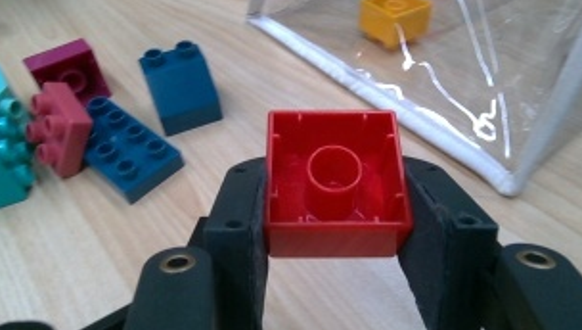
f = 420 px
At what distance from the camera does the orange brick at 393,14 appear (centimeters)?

24.8 centimeters.

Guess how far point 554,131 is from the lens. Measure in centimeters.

16.6 centimeters.

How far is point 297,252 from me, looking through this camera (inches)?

3.7 inches.

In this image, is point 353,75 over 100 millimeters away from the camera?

Yep.

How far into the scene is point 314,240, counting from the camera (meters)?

0.090 meters.

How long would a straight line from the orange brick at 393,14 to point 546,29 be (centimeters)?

11.5 centimeters.

